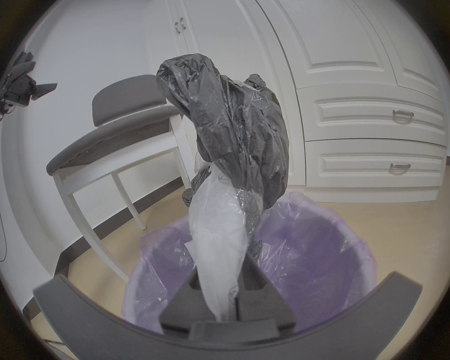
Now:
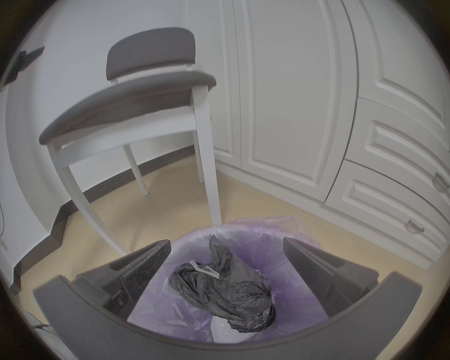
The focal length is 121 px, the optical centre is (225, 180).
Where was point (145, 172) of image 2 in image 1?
[141, 210]
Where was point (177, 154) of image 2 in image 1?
[166, 189]
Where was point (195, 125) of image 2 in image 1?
[176, 143]
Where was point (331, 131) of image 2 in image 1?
[285, 124]
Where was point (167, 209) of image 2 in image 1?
hidden
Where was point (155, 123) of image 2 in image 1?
[147, 146]
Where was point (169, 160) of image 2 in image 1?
[159, 195]
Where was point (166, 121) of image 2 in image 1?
[155, 143]
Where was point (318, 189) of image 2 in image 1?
[295, 175]
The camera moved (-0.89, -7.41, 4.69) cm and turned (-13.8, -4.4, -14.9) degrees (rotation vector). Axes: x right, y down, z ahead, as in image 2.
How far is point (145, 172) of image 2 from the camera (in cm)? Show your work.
Match in image 1: (141, 210)
Lens distortion: too large to triangulate
Estimated depth ≈ 80.4 cm
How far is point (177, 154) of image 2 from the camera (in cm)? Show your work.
Match in image 1: (166, 189)
Lens distortion: small
Without the rotation = (166, 189) rotated by (13.8, 4.4, 14.9) degrees = (179, 146)
Parallax in y = 146 − 154 = -8 px, too small to triangulate
Estimated depth ≈ 94.4 cm
